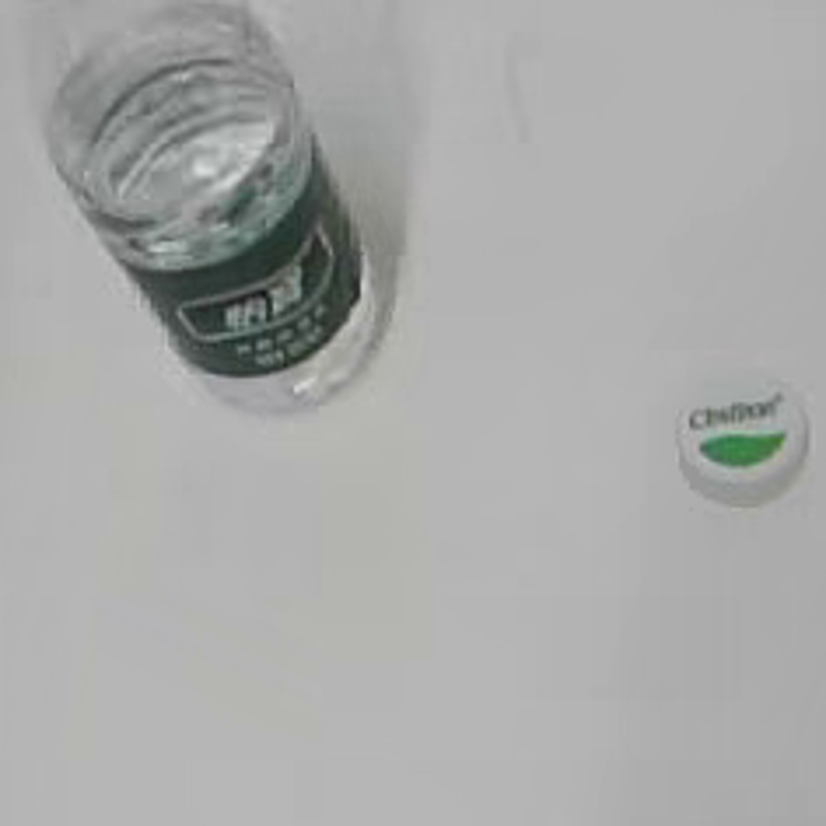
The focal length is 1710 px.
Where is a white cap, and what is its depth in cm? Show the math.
Position in the image: (740, 421)
Edges: (677, 439), (806, 439)
Span in pixels = 806 - 677 = 129 px
Real span ≈ 3.1 cm
Distance = focal length · real span / span in pixels = 1710 · 3.1 / 129 = 41.1 cm
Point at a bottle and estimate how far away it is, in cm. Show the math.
Position in the image: (180, 141)
Edges: (61, 170), (285, 72)
Span in pixels = √((285 - 61)² + (170 - 72)²) = 244 px
Real span ≈ 5.6 cm
Distance = focal length · real span / span in pixels = 1710 · 5.6 / 244 = 39.2 cm
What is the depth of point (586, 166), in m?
0.49
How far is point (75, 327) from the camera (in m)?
0.51
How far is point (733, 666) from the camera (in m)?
0.42
